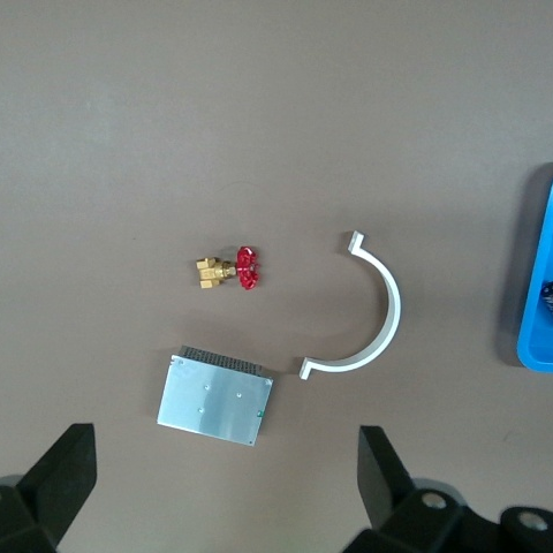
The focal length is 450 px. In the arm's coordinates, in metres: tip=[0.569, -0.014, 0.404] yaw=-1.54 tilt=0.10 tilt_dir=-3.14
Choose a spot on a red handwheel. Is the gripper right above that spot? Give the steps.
Red handwheel: pixel (247, 265)
Spot straight below the gripper: (246, 277)
Gap right in the picture ≈ 0.000 m
Gap up in the picture ≈ 0.014 m
Picture right, in the arm's axes = (cos(yaw), sin(yaw)) = (cos(-1.54), sin(-1.54)) = (0.031, -1.000)
Picture up, in the arm's axes = (-sin(yaw), cos(yaw)) = (1.000, 0.031)
Move = gap right * picture right + gap up * picture up = 0.000 * (0.031, -1.000) + 0.014 * (1.000, 0.031) = (0.014, 0.000) m
Goal = tip + move = (0.569, -0.014) + (0.014, 0.000) = (0.583, -0.014) m
Length of the move = sqrt(0.014^2 + 0.000^2) = 0.014 m
Lined up (within 0.02 m)? 0.014 < 0.02, so yes
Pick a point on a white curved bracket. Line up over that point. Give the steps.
White curved bracket: pixel (380, 342)
Spot straight below the gripper: (246, 277)
Gap right in the picture ≈ 0.167 m
Gap up in the picture ≈ -0.091 m
Picture right, in the arm's axes = (cos(yaw), sin(yaw)) = (cos(-1.54), sin(-1.54)) = (0.031, -1.000)
Picture up, in the arm's axes = (-sin(yaw), cos(yaw)) = (1.000, 0.031)
Move = gap right * picture right + gap up * picture up = 0.167 * (0.031, -1.000) + (-0.091) * (1.000, 0.031) = (-0.086, -0.170) m
Goal = tip + move = (0.569, -0.014) + (-0.086, -0.170) = (0.483, -0.184) m
Length of the move = sqrt((-0.086)^2 + (-0.170)^2) = 0.191 m
Lined up already (within 0.02 m)? 0.191 >= 0.02, so no
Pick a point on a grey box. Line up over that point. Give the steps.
Grey box: pixel (217, 394)
Spot straight below the gripper: (246, 277)
Gap right in the picture ≈ -0.041 m
Gap up in the picture ≈ -0.151 m
Picture right, in the arm's axes = (cos(yaw), sin(yaw)) = (cos(-1.54), sin(-1.54)) = (0.031, -1.000)
Picture up, in the arm's axes = (-sin(yaw), cos(yaw)) = (1.000, 0.031)
Move = gap right * picture right + gap up * picture up = -0.041 * (0.031, -1.000) + (-0.151) * (1.000, 0.031) = (-0.152, 0.036) m
Goal = tip + move = (0.569, -0.014) + (-0.152, 0.036) = (0.417, 0.022) m
Length of the move = sqrt((-0.152)^2 + 0.036^2) = 0.156 m
Lined up already (within 0.02 m)? 0.156 >= 0.02, so no
